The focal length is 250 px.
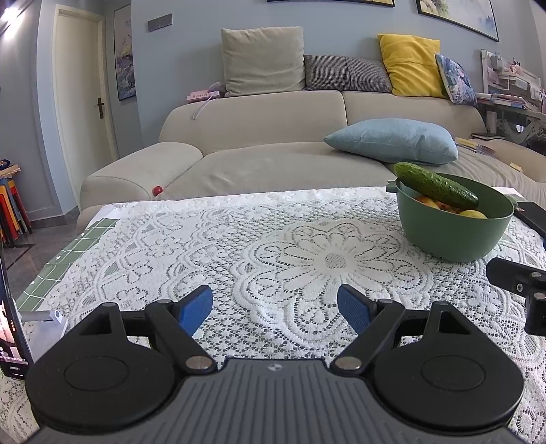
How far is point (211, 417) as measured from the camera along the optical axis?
0.042m

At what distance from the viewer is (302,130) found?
1200mm

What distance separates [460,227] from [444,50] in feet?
5.618

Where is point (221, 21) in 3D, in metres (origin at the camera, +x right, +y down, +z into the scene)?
(-0.315, -1.233, 1.123)

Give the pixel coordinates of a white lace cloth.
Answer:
(273, 238)

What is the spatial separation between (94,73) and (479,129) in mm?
3574

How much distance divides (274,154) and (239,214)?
443mm

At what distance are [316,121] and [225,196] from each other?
0.833 meters

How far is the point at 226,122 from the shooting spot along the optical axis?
1214 mm

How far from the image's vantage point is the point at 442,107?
113.0 centimetres

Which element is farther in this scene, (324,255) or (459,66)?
(459,66)

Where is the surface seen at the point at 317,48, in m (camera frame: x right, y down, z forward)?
(0.252, -1.046, 1.200)

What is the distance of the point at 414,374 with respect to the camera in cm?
5.0

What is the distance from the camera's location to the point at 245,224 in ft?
1.469

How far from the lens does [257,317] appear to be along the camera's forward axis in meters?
0.251

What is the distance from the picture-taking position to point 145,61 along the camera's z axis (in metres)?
1.223

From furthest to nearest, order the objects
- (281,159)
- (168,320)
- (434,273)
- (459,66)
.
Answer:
(459,66), (281,159), (434,273), (168,320)

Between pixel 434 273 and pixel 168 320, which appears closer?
pixel 168 320
